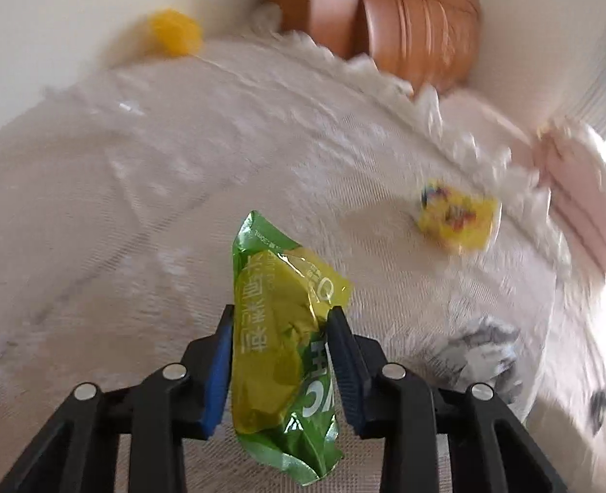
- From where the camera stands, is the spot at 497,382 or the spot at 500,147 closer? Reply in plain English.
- The spot at 497,382 is closest.
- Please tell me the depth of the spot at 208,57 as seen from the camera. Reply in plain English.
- It's roughly 0.316 metres from the lens.
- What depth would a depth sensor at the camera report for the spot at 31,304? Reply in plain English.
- Roughly 0.127 metres.
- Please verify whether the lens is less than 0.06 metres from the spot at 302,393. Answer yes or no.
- no
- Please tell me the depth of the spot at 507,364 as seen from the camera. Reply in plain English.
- Looks like 0.123 metres.
